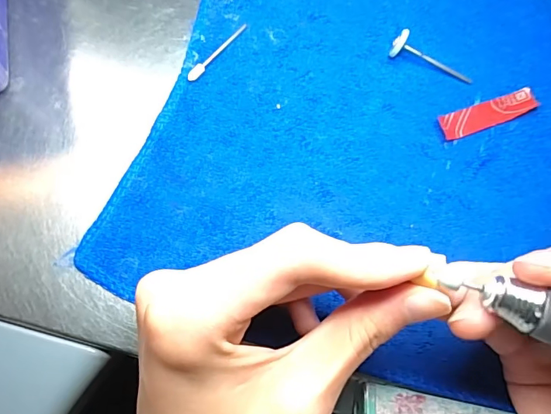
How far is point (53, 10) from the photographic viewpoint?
0.814ft

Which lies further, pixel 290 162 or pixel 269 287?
pixel 290 162

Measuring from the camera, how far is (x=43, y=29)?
9.59 inches

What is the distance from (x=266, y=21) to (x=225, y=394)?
0.203 m

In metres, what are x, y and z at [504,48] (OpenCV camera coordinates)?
(0.128, -0.089, 0.265)

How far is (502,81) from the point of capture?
258mm

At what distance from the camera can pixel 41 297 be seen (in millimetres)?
204

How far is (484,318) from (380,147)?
0.365 ft

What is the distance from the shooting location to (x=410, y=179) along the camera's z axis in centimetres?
23.6

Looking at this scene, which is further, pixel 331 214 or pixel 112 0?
pixel 112 0

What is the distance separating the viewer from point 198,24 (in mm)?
250

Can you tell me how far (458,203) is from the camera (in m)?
0.234

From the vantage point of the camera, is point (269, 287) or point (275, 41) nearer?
point (269, 287)

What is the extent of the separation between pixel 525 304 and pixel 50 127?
227 millimetres

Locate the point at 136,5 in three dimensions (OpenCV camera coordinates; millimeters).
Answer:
(-81, -116, 254)

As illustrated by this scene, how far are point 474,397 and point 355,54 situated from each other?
184 mm

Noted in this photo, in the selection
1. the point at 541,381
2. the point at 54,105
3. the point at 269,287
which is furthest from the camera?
the point at 54,105

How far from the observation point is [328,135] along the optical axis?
0.239 metres

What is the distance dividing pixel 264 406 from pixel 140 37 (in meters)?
0.206

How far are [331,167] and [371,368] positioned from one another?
0.101 metres

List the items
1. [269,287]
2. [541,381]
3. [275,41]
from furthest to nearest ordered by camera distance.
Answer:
[275,41]
[541,381]
[269,287]

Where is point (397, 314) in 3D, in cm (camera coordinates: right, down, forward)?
(4.2, 3.8, 15.5)

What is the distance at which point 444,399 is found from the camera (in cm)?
20.2
